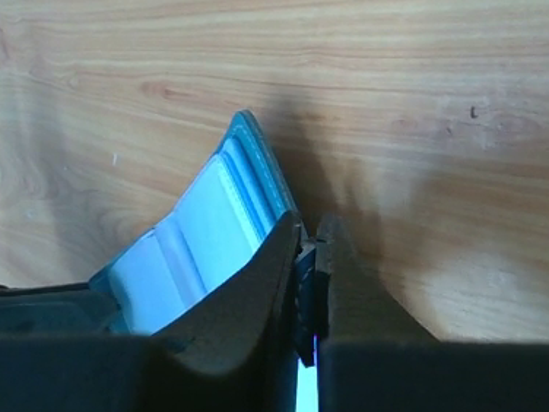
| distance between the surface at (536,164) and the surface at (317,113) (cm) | 6.8 |
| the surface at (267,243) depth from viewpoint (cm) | 12.2 |
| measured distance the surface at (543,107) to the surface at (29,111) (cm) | 31.3 |
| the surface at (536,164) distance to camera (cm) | 12.5 |
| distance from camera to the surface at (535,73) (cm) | 12.0 |
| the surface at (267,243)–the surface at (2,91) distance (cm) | 33.2 |
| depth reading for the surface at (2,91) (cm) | 39.9 |
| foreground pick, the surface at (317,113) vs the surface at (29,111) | surface at (317,113) |
